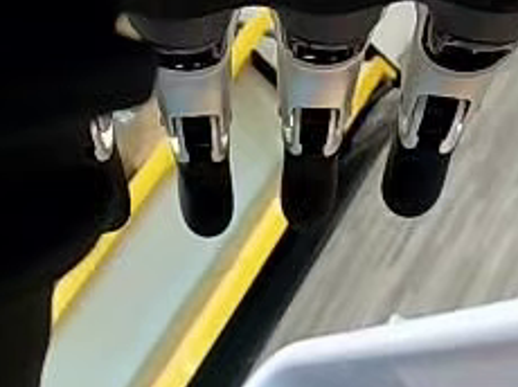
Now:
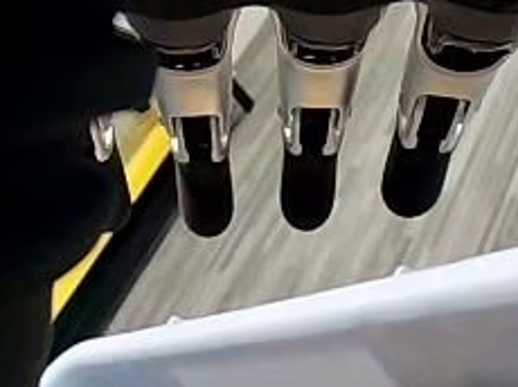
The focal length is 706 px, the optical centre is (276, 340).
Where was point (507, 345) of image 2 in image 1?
out of view
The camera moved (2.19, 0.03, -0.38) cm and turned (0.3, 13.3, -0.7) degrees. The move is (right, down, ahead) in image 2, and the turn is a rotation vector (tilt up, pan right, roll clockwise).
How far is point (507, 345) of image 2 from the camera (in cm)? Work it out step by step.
Same point in image 1: out of view, so can't triangulate
Depth: about 14.9 cm
